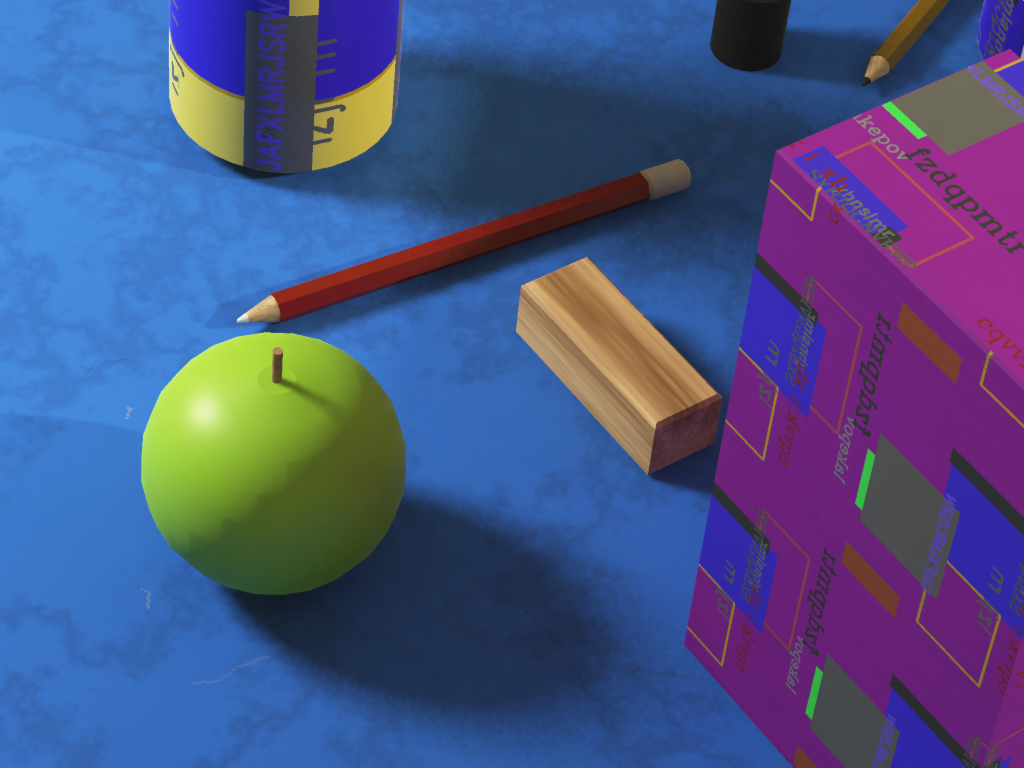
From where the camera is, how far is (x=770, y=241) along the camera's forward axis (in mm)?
691

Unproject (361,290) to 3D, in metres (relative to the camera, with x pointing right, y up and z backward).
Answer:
(-0.041, 0.026, -0.870)

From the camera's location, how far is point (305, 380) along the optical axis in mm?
770

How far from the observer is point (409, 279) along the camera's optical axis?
879 millimetres

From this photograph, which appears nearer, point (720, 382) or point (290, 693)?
point (290, 693)

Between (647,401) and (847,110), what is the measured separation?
6.21 inches

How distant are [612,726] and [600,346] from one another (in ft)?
0.368

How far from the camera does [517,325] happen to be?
86.7 centimetres

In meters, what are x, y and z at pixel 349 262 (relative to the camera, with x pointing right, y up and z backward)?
(-0.045, 0.034, -0.884)

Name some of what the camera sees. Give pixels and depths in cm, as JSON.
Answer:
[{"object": "cap", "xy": [749, 33], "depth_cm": 94.2}]

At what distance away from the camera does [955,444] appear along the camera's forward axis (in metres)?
0.661

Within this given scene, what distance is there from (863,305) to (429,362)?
21.4cm

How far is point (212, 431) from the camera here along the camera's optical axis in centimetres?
76.2

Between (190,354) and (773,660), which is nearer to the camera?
(773,660)

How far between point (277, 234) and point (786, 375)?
0.226 meters

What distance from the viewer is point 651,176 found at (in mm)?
905

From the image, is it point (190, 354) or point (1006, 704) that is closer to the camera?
point (1006, 704)

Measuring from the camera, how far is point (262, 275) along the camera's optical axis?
87.8 cm
